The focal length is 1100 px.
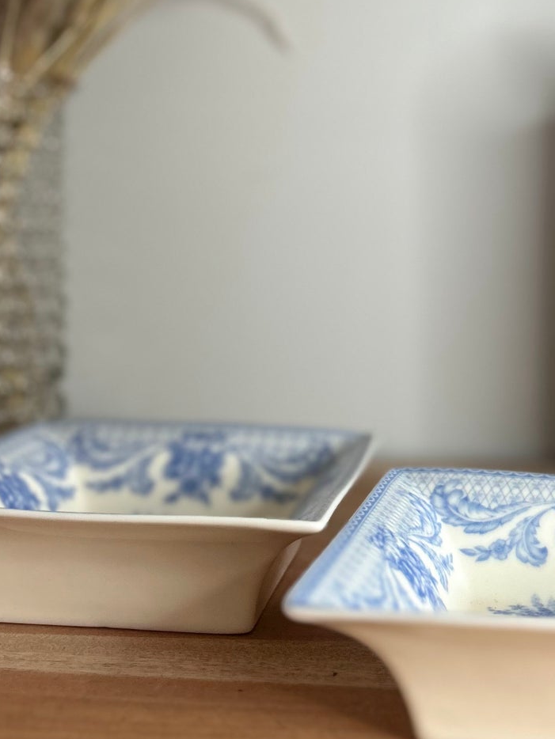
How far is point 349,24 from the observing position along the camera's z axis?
0.77 metres

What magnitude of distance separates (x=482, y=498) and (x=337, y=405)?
0.31 meters

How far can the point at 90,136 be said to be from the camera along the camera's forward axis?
0.82 meters

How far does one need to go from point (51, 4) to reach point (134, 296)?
0.22 m

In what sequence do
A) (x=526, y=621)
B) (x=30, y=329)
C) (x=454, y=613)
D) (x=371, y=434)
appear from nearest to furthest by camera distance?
(x=526, y=621) < (x=454, y=613) < (x=371, y=434) < (x=30, y=329)

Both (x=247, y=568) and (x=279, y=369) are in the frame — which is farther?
(x=279, y=369)

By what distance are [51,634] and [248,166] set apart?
1.30 feet

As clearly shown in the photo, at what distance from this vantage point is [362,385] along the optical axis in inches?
32.0

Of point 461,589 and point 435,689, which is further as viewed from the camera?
point 461,589

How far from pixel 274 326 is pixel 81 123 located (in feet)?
0.68

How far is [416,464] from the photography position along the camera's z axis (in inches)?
31.5

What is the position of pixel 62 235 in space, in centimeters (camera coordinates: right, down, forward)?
(-16, -10, 83)

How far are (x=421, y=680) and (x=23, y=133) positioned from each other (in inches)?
18.5

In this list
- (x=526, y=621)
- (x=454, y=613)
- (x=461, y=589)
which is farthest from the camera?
(x=461, y=589)

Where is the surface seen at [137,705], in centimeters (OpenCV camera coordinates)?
(-5, 13, 44)

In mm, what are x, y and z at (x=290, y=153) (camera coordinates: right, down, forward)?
(10, -157, 791)

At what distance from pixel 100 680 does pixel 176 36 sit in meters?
0.49

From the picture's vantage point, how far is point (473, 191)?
77 centimetres

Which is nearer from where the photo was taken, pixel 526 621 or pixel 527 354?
pixel 526 621

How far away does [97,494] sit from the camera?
2.12 feet

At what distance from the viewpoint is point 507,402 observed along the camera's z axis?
0.79m

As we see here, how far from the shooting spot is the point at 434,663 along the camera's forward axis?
0.38 metres

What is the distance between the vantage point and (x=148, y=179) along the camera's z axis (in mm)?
813
